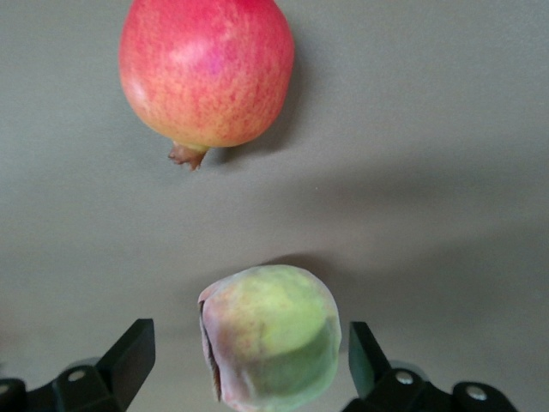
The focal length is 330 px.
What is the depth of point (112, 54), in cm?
19.8
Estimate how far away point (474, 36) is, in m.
0.171
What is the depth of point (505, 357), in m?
0.198
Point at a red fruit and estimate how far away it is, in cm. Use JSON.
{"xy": [207, 64], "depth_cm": 12.5}
